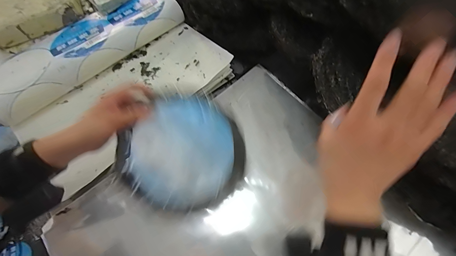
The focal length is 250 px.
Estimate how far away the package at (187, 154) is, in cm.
38.6
